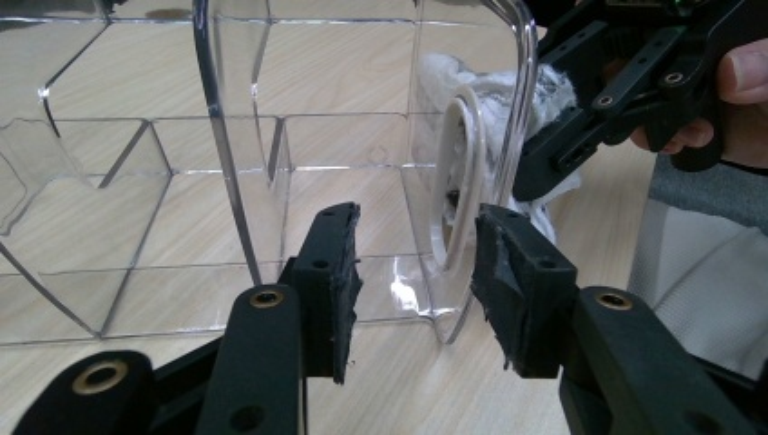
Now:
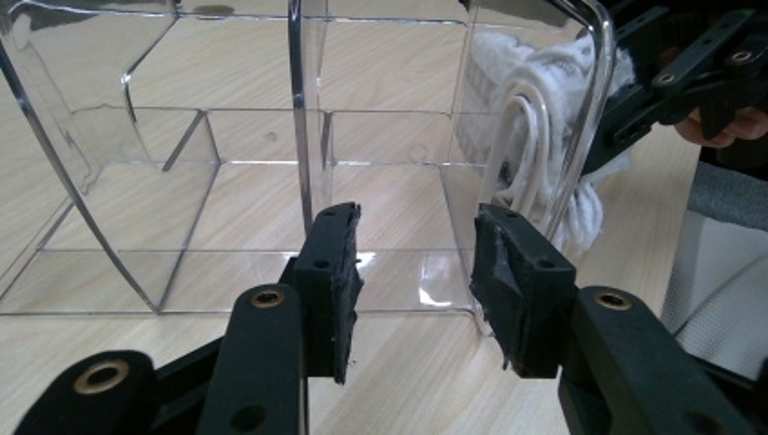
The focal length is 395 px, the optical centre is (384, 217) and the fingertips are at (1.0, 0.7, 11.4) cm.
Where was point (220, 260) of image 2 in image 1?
[170, 276]
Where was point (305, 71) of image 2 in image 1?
[222, 80]
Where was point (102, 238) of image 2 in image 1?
[18, 266]
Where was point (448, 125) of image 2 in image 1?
[406, 126]
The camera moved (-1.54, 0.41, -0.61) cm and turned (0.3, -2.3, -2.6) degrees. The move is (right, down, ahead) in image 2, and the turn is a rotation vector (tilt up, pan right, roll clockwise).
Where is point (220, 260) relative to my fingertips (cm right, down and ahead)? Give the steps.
Match in image 1: (170, 276)
Lens distortion: small
Corrected for the turn = (170, 276) rotated by (-0.3, 2.3, 2.6) degrees = (188, 268)
Parallax in x = 188 - 220 = -32 px
Pixels from centre = 188 - 384 = -196 px
Depth = (focal length * move right - pixels from centre * move ahead) / parallax = (395 * (-1.54) - (-196) * (-0.61)) / (-32) = (-608.3 - 119.56) / (-32) = -727.86 / (-32) = 22.7 cm
Right of the camera = (x - centre x) * depth / focal length = (220 - 384) * 22.7 / 395 = -9.4 cm
Down from the camera = (y - centre y) * depth / focal length = (260 - 217) * 22.7 / 395 = 2.5 cm
Offset = (right, down, depth) - fingertips = (-9.4, 2.5, 22.7) - (1.0, 0.7, 11.4) = (-10.4, 1.8, 11.3) cm
Would closing now pinch that exact spot? no
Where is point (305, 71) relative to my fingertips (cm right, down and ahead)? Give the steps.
Match in image 1: (222, 80)
Lens distortion: small
Corrected for the turn = (222, 80) rotated by (-0.3, 2.3, 2.6) degrees = (247, 78)
Parallax in x = 247 - 305 = -58 px
Pixels from centre = 247 - 384 = -137 px
Depth = (focal length * move right - pixels from centre * move ahead) / parallax = (395 * (-1.54) - (-137) * (-0.61)) / (-58) = (-608.3 - 83.57) / (-58) = -691.87 / (-58) = 11.9 cm
Right of the camera = (x - centre x) * depth / focal length = (305 - 384) * 11.9 / 395 = -2.4 cm
Down from the camera = (y - centre y) * depth / focal length = (71 - 217) * 11.9 / 395 = -4.4 cm
Offset = (right, down, depth) - fingertips = (-2.4, -4.4, 11.9) - (1.0, 0.7, 11.4) = (-3.4, -5.1, 0.5) cm
Would closing now pinch that exact spot? no
